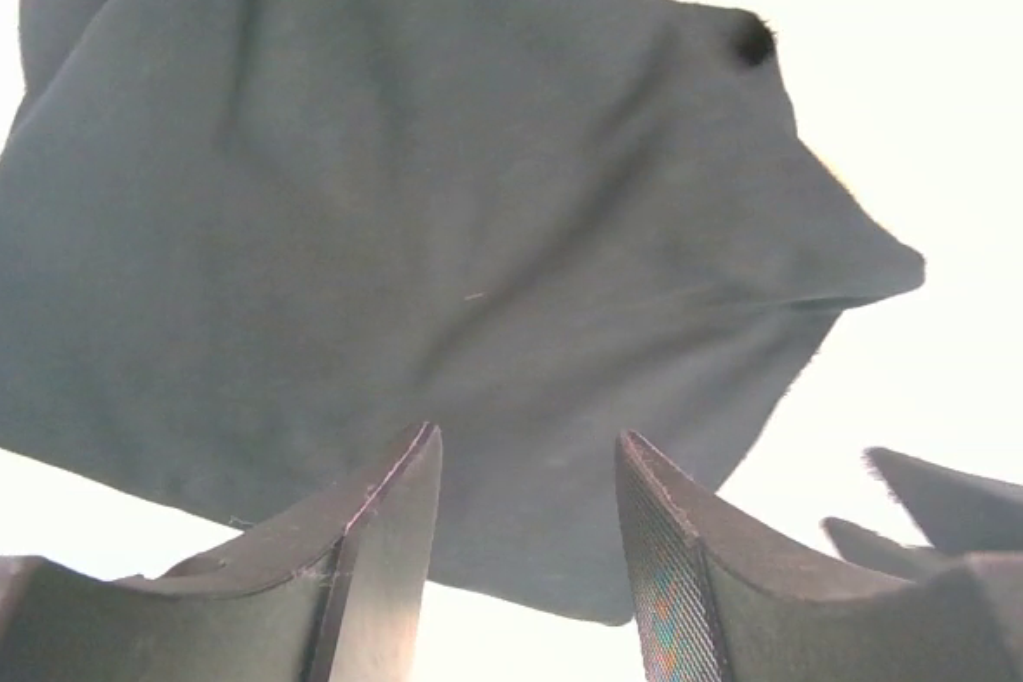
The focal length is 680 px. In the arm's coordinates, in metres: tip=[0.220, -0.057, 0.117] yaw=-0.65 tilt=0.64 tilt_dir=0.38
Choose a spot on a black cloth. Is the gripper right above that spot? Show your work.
Black cloth: at (326, 191)
Spot straight below the gripper: (420, 324)
Offset right in the image ≈ -0.027 m
Offset up in the image ≈ 0.046 m
Image right, in the arm's axes = (cos(yaw), sin(yaw)) = (cos(-0.65), sin(-0.65)) = (0.796, -0.605)
Image up, in the arm's axes = (-sin(yaw), cos(yaw)) = (0.605, 0.796)
Move = offset right × image right + offset up × image up = -0.027 × (0.796, -0.605) + 0.046 × (0.605, 0.796) = (0.006, 0.053) m
Goal = tip + move = (0.220, -0.057) + (0.006, 0.053) = (0.226, -0.004) m
Length of the move = √(0.006² + 0.053²) = 0.053 m
Lined up (within 0.02 m)? 0.053 ≥ 0.02, so no
